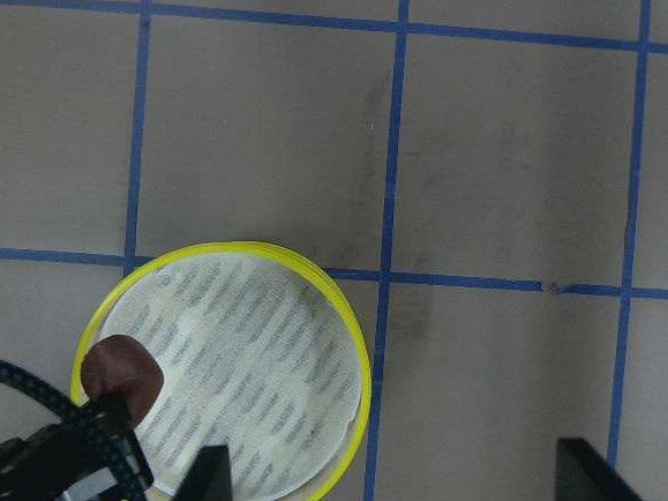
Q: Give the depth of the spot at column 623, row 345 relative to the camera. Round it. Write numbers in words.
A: fifty-two centimetres
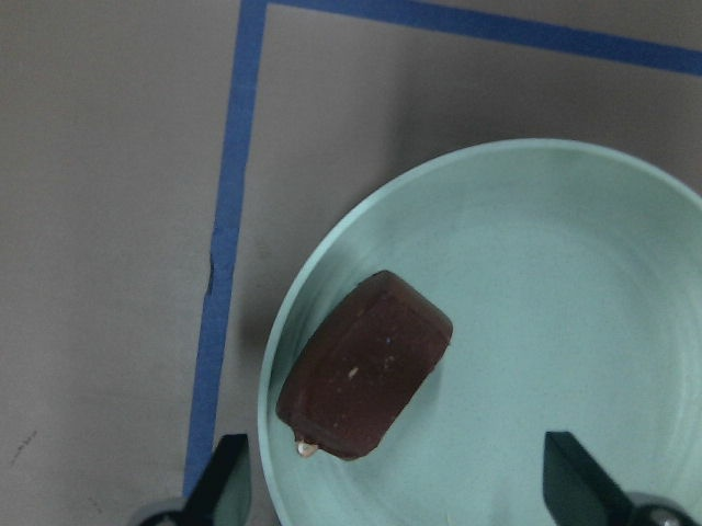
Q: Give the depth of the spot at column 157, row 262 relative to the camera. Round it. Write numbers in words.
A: twenty centimetres
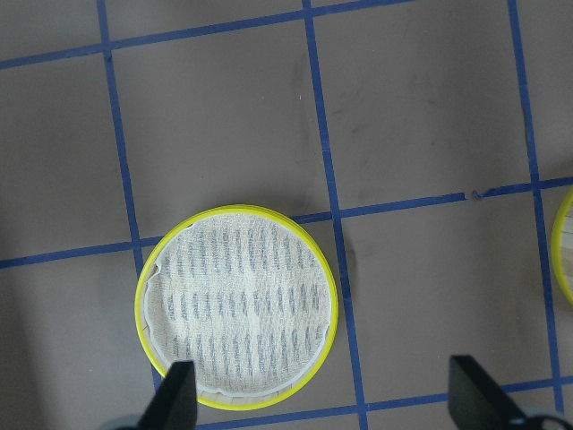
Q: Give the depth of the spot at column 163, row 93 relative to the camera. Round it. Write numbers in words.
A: fifty centimetres
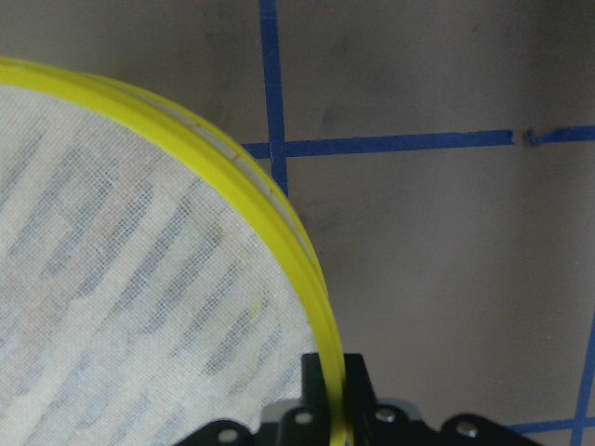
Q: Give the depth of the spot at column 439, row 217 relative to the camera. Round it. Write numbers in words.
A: twenty-nine centimetres
